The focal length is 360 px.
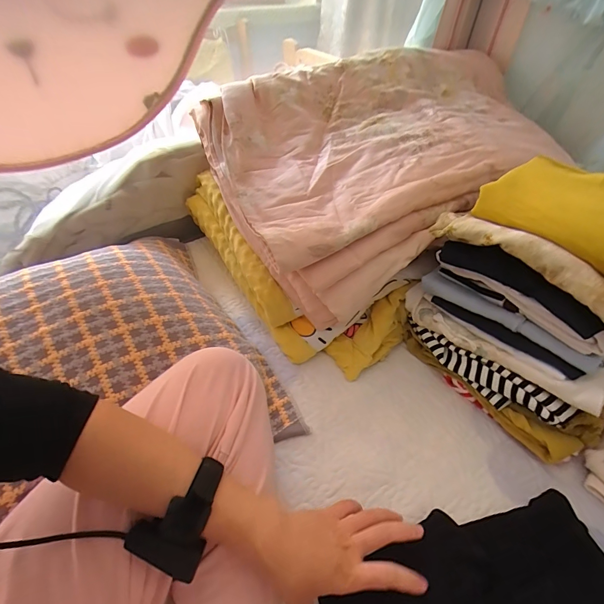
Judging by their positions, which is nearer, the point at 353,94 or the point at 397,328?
the point at 397,328

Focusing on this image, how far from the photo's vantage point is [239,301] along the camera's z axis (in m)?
0.650

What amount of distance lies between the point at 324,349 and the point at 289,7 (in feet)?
4.870

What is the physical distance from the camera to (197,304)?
55.9 cm

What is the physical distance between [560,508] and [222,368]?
445mm

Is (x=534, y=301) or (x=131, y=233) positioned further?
(x=131, y=233)

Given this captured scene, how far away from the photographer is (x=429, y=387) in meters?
0.568

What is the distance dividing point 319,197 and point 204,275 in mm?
291

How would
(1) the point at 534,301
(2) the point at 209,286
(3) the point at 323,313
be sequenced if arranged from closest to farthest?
(1) the point at 534,301 < (3) the point at 323,313 < (2) the point at 209,286

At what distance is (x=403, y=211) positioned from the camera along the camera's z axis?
0.527 metres

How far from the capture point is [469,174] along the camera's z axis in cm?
57.7

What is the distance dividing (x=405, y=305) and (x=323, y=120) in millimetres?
369

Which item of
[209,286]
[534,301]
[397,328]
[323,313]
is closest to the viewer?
[534,301]

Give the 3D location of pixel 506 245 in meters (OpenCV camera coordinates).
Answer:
(0.245, -0.068, 0.428)

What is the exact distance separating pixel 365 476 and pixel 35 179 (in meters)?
0.761

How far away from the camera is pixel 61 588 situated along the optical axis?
1.007 ft

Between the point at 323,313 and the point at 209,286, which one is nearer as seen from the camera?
the point at 323,313

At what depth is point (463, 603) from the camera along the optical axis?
14.14 inches

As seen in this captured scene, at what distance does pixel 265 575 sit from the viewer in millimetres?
345

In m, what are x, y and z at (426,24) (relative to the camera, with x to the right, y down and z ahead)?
(0.293, -0.649, 0.837)

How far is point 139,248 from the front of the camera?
24.04 inches

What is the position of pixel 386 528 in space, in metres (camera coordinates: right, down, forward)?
(0.086, 0.230, 0.363)

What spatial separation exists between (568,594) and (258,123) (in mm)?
749
